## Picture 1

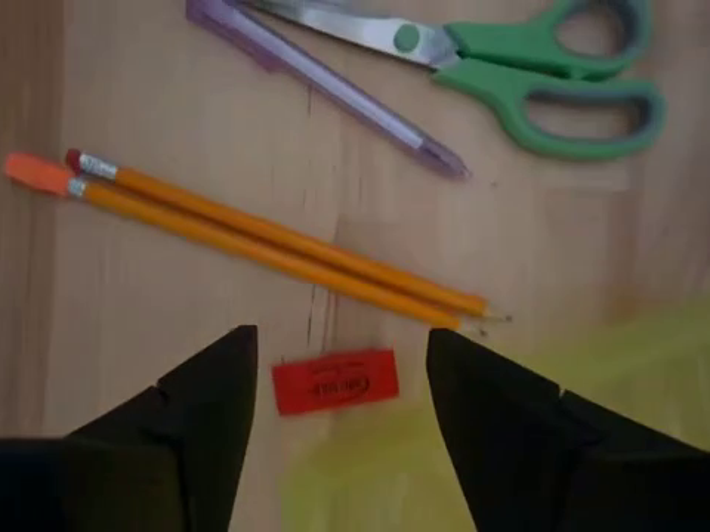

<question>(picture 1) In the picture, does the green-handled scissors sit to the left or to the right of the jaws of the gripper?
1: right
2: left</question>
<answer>1: right</answer>
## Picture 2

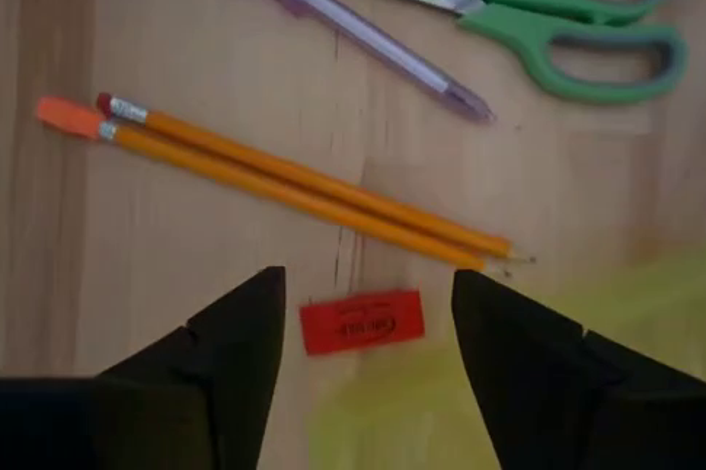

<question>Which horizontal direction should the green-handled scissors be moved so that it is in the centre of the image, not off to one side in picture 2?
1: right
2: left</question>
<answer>2: left</answer>
